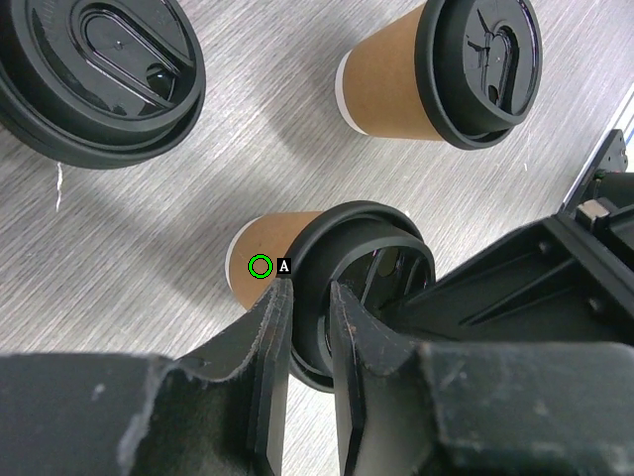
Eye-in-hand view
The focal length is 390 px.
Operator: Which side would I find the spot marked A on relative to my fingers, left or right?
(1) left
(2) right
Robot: 1
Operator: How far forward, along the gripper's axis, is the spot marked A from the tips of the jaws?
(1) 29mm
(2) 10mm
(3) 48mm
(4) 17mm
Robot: 1
